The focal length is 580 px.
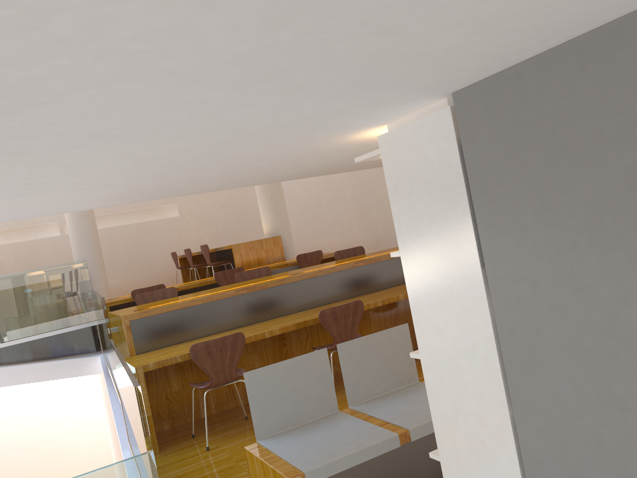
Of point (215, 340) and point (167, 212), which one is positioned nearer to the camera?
point (215, 340)

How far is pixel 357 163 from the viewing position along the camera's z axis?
2.81 m

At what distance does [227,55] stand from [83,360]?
6991 mm

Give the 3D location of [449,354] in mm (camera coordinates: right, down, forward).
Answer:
(382, 336, 1686)

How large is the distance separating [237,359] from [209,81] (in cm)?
317

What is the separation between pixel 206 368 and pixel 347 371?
1.22 metres

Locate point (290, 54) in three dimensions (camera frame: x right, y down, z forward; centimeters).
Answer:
(-4, -29, 91)

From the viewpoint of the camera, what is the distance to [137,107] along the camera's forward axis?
1041mm

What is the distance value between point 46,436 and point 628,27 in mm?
11168

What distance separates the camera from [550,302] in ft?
4.35

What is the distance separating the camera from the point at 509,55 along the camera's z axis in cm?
120

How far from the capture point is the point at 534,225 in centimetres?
133

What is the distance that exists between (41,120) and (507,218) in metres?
1.03

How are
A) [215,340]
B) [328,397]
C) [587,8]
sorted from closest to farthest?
[587,8] → [328,397] → [215,340]

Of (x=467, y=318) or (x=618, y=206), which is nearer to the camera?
(x=618, y=206)

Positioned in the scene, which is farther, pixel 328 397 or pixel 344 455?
pixel 328 397

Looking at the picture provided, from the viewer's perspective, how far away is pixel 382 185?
356 inches

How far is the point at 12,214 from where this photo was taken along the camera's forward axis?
219 centimetres

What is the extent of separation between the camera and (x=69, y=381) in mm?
10427

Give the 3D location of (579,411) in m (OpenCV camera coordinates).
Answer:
(0.59, 0.39, 1.31)

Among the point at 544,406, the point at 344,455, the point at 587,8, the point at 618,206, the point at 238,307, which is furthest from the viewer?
the point at 238,307

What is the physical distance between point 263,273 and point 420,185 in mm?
4285

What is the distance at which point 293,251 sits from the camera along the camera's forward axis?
29.6 feet
